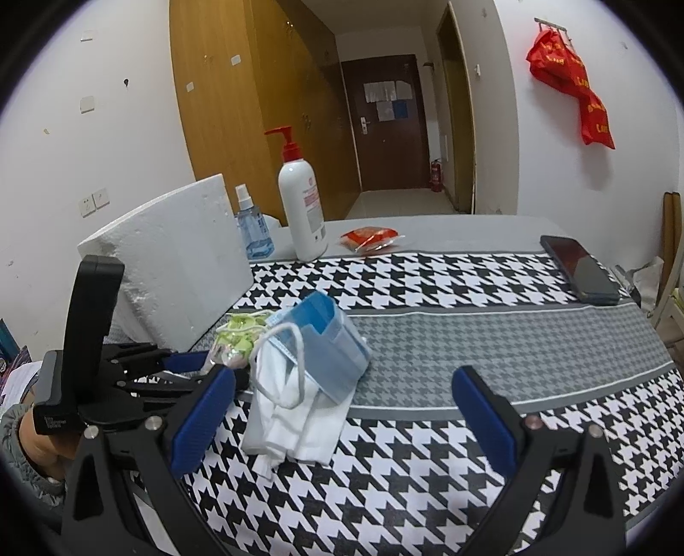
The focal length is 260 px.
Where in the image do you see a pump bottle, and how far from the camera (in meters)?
(301,210), 0.342 meters

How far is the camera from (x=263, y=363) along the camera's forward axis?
0.619 feet

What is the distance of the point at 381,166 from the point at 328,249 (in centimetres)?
354.8

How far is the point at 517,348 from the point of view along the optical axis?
0.616 ft

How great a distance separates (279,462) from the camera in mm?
136

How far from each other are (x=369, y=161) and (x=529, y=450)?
12.817 feet

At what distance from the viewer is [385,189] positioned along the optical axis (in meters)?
3.652

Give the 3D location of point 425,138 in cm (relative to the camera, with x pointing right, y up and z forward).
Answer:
(115.3, 212.3, 306.6)

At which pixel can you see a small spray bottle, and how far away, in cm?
(252, 231), 40.7 cm

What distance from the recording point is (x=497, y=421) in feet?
0.219

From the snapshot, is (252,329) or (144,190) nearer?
(252,329)

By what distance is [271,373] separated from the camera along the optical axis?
7.28 inches

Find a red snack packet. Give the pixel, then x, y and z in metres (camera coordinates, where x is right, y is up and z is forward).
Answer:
(370, 238), at (0.038, 0.074, 0.361)

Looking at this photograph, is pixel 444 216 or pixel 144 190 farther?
pixel 144 190

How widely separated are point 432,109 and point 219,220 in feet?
12.227

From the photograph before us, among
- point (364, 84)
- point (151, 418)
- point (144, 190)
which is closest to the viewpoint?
point (151, 418)

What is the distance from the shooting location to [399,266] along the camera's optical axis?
0.331 meters

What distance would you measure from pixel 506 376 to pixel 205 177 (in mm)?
1778

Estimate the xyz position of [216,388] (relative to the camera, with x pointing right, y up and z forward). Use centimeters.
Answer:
(-5.0, -3.8, 9.0)

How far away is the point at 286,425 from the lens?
14.5 cm

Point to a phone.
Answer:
(577, 267)
